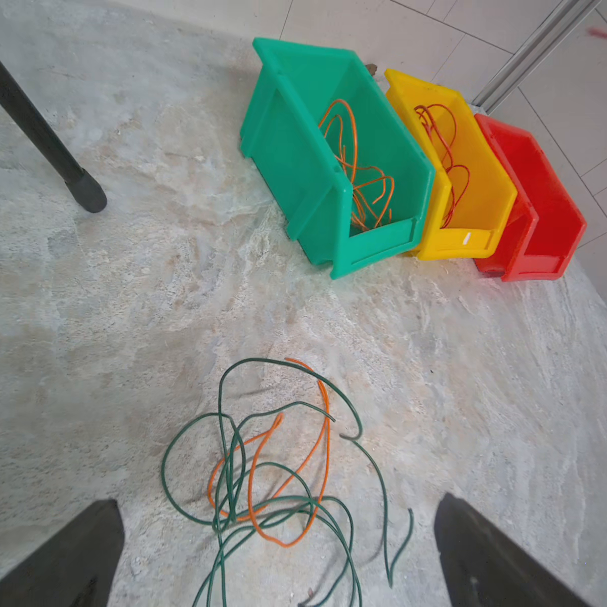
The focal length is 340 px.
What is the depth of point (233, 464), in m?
0.211
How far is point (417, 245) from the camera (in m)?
0.327
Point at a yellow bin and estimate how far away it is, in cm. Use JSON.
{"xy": [471, 236], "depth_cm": 35.3}
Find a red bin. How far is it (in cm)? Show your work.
Pixel: (555, 239)
Edge pixels: (530, 279), (531, 134)
Span in pixels = √((531 − 530)² + (279 − 134)²) = 145 px
Real span ≈ 18.6 cm
Distance = focal length × real span ÷ span in pixels = 340 × 18.6 ÷ 145 = 43.6 cm
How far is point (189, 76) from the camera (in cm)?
33.3
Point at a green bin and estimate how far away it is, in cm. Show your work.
Pixel: (309, 77)
Edge pixels: (265, 181), (393, 110)
Span in pixels = √((393 − 265)² + (181 − 110)²) = 146 px
Real span ≈ 12.9 cm
Distance = focal length × real span ÷ span in pixels = 340 × 12.9 ÷ 146 = 30.0 cm
